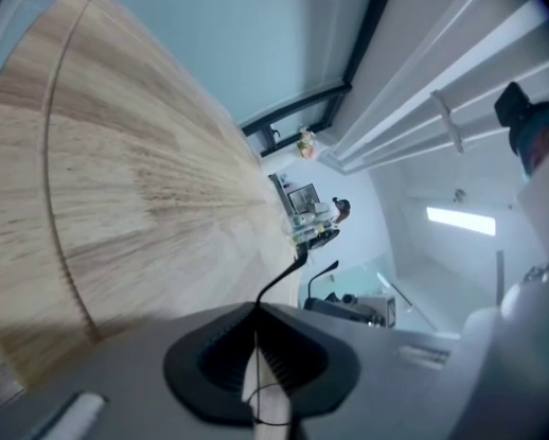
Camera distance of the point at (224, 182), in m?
Approximately 0.254 m.

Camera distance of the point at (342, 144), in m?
Approximately 2.732 m.

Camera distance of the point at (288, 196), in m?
Approximately 3.157 m.

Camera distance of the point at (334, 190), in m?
Approximately 3.585 m.

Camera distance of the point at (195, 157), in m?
Approximately 0.188 m.

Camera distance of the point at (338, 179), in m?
Approximately 3.556 m.

